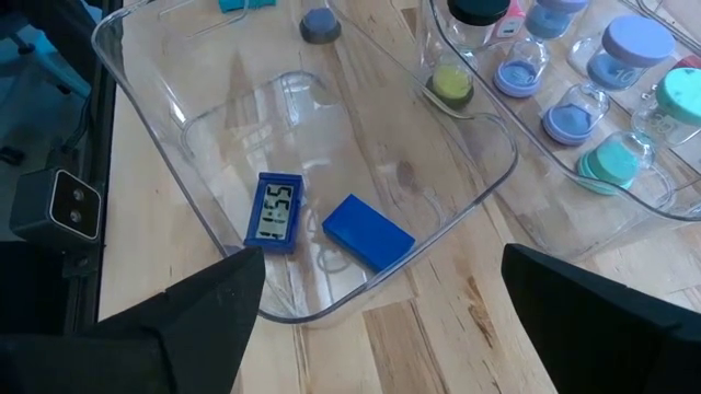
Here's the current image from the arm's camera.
How far past the fingertips, in the pointing direction, is the blue block located at (367,232)?
=> About 13.9 cm.
how much left or right till im lined up with the blue block located at (367,232)
=> Left by 0.4 cm.
Test item: indicate whether the small blue clock located at (274,210) is located left or right of the gripper.
=> Left.
Would the hand remain short of the small blue clock located at (274,210) following a 36 cm forward move along its axis?
=> No.
